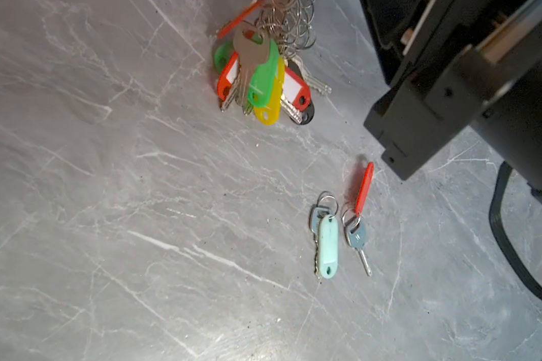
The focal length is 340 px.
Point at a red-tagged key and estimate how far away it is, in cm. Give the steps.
Pixel: (369, 174)
Opposite edges: (357, 214), (372, 162)
Size in pixels = sqrt((372 - 357)^2 + (214 - 162)^2) = 54 px
Actual size: about 4.9 cm
Depth = focal length * actual size / size in pixels = 340 * 4.9 / 54 = 30.9 cm
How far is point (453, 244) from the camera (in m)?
0.394
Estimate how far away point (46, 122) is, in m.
0.179
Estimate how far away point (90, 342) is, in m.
0.187
